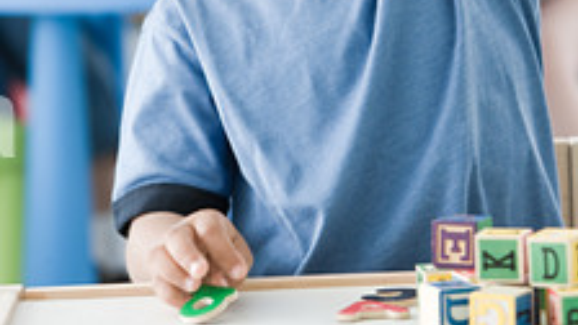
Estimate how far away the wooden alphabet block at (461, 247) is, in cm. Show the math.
Opposite edges: (431, 224), (491, 224)
Actual span ~ 3.0 cm
Span in the image = 491 - 431 = 60 px
Focal length ~ 2760 px
Distance = focal length * actual span / span in the image = 2760 * 3.0 / 60 = 138.0 cm
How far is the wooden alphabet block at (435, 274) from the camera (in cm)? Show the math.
Opposite edges: (415, 281), (459, 273)
Actual span ~ 2.2 cm
Span in the image = sqrt((459 - 415)**2 + (281 - 273)**2) = 45 px
Distance = focal length * actual span / span in the image = 2760 * 2.2 / 45 = 134.9 cm
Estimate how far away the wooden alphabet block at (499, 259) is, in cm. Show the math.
Opposite edges: (502, 228), (502, 283)
Actual span ~ 2.7 cm
Span in the image = 283 - 228 = 55 px
Distance = focal length * actual span / span in the image = 2760 * 2.7 / 55 = 135.5 cm
